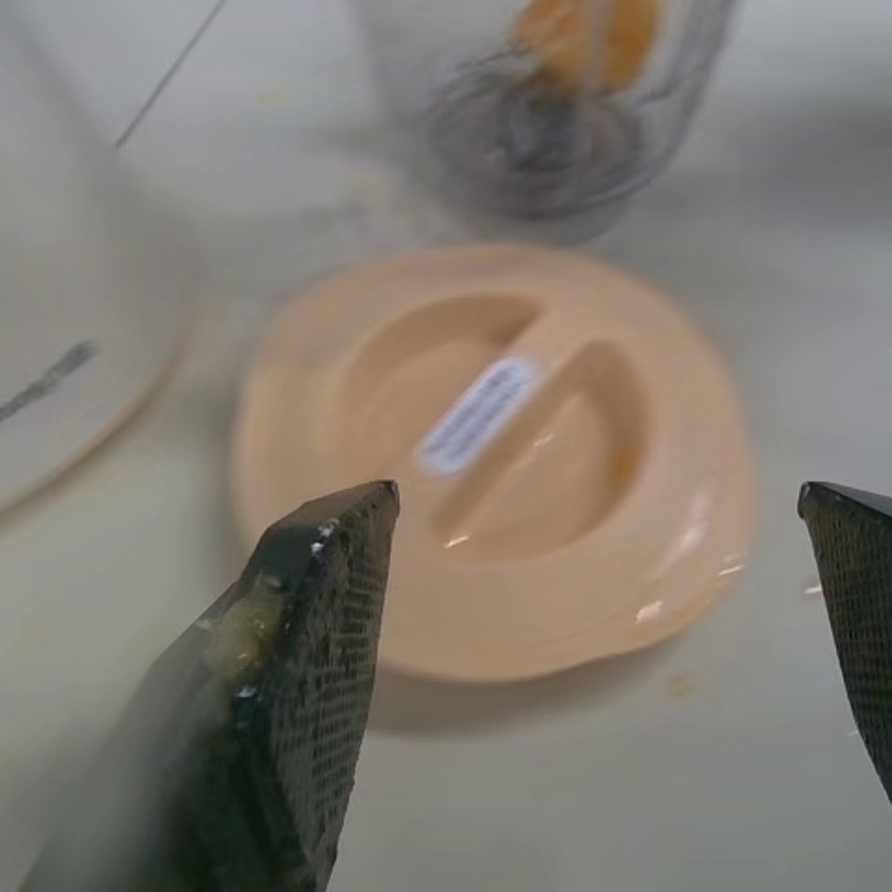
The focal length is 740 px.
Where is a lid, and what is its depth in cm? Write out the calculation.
Position in the image: (550, 417)
Edge pixels: (234, 501), (740, 425)
Size in the image = √((740 − 234)² + (501 − 425)²) = 512 px
True size ≈ 12.8 cm
Distance from the camera = focal length × true size / size in the image = 740 × 12.8 / 512 = 18.5 cm
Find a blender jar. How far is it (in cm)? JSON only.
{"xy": [541, 110], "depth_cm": 24.6}
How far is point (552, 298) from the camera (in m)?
0.21
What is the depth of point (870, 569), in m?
0.08
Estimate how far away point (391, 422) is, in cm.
18.5
